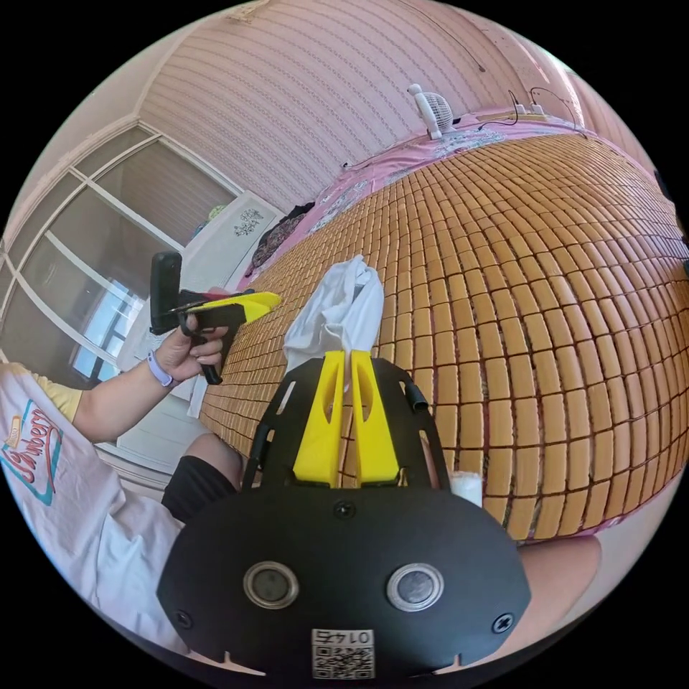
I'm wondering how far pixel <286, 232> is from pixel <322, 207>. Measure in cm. Just about 27.2 centimetres.
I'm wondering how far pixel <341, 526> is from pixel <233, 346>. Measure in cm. Just about 74.7 centimetres.
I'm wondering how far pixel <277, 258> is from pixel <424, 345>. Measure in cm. Just about 94.8 centimetres.
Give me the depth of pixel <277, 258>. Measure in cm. It's 91.7 centimetres away.
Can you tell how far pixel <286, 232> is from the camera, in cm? 105.4 centimetres from the camera.
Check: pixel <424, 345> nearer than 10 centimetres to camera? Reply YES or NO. NO
